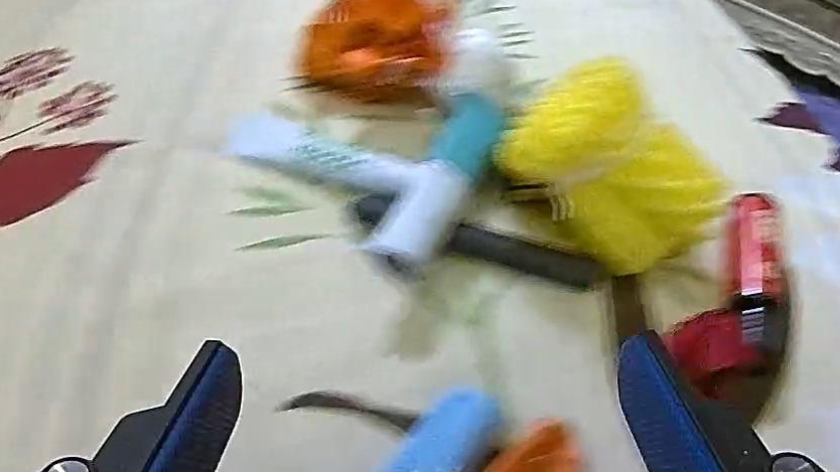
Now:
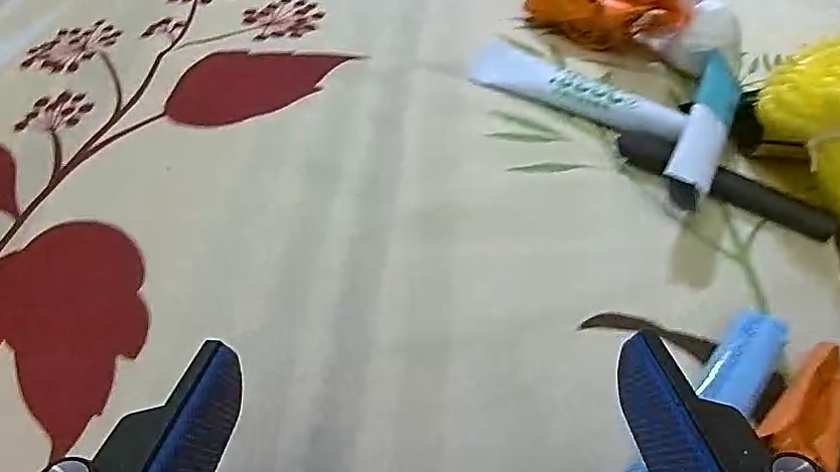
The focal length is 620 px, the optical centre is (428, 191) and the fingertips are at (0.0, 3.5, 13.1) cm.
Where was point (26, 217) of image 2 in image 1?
out of view
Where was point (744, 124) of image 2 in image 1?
[501, 170]
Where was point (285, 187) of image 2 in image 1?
[48, 282]
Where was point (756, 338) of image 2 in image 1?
[455, 419]
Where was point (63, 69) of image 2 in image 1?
out of view
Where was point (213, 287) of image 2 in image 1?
out of view
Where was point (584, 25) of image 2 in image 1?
[346, 80]
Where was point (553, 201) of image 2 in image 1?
[279, 278]
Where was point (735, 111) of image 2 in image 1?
[487, 158]
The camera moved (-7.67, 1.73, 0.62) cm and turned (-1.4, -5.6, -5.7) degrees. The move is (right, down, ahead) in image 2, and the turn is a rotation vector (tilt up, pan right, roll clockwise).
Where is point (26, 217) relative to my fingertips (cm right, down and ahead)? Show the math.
Same point in image 1: out of view, so can't triangulate
Depth by eye ≈ 19.0 cm
Right of the camera ≈ -14.6 cm
Down from the camera ≈ 1.0 cm
From the fingertips = (right, down, depth) - fingertips = (-14.6, 1.0, 19.0) - (0.0, 3.5, 13.1) = (-14.6, -2.5, 5.9) cm
Would closing now pinch that exact spot? no
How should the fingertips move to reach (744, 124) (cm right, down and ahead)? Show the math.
Same point in image 1: (501, 170)
Lens distortion: too large to triangulate
Depth by eye ≈ 22.9 cm
Right of the camera ≈ 12.9 cm
Down from the camera ≈ -2.7 cm
From the fingertips = (right, down, depth) - fingertips = (12.9, -2.7, 22.9) - (0.0, 3.5, 13.1) = (12.9, -6.2, 9.8) cm
Would closing now pinch that exact spot? no
